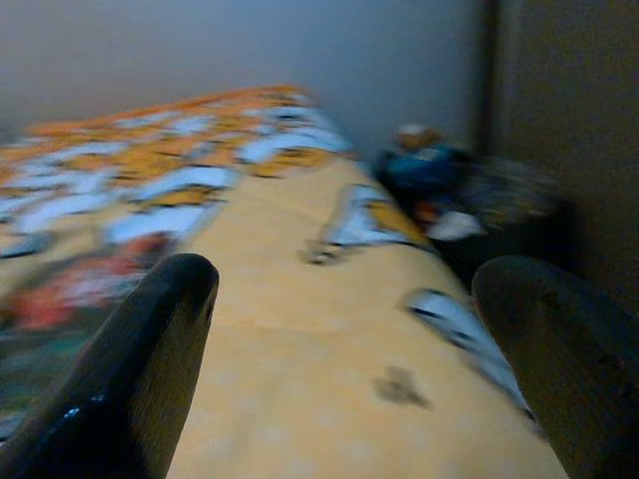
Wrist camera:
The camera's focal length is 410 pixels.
### What's the depth of the book located at column 70, row 293 in this frame? In inches, please.
Measured from the camera, the book located at column 70, row 293 is 13.8 inches away.

### Find the distance between point column 204, row 195 and the camera. In inches, please.
From the lens, point column 204, row 195 is about 20.5 inches away.

### how far away is the book located at column 70, row 293 from point column 114, row 354
In inches, please.
As the crow flies, point column 114, row 354 to the book located at column 70, row 293 is 13.7 inches.

### Pick the nearer of point column 515, row 176 and point column 114, row 354.
Depth-wise, of point column 515, row 176 and point column 114, row 354, the nearer is point column 114, row 354.

### How far does point column 421, row 450 lie from the point of view of this shot? In inches, please.
The depth of point column 421, row 450 is 8.2 inches.

### Compute the norm of the vector from point column 508, row 396 to point column 421, row 450. In inches, please.
Point column 508, row 396 and point column 421, row 450 are 3.0 inches apart.

### Point column 354, row 443 — depth? In inches, please.
The distance from the camera to point column 354, row 443 is 8.4 inches.

